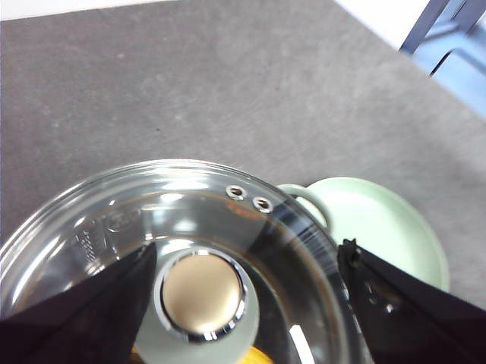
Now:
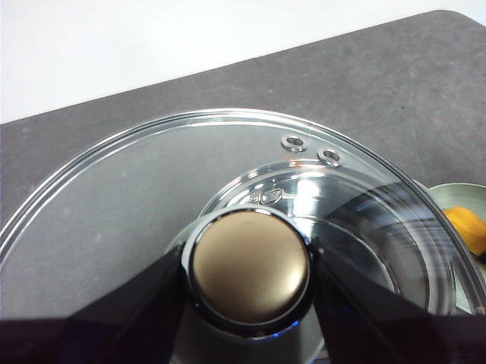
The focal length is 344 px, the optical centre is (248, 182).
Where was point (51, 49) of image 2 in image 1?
out of view
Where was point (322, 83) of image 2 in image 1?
[187, 51]
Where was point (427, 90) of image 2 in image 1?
[299, 71]
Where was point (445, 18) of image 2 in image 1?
out of view
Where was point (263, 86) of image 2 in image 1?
[111, 48]
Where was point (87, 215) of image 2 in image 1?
out of view
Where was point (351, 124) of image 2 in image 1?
[224, 106]
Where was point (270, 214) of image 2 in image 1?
moved
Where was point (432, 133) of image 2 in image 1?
[307, 119]
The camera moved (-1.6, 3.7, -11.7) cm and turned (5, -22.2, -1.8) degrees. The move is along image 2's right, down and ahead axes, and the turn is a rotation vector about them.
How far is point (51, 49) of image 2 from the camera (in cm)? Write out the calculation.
In image 1: out of view, so can't triangulate
Depth by eye: about 61.1 cm
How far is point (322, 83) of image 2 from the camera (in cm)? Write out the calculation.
In image 1: (187, 51)
Lens distortion: small
Without the rotation = (187, 51) rotated by (-5, 22.2, 1.8) degrees = (326, 84)
Shift in x = 326 - 322 = 4 px, too small to triangulate
Depth by eye: about 73.1 cm
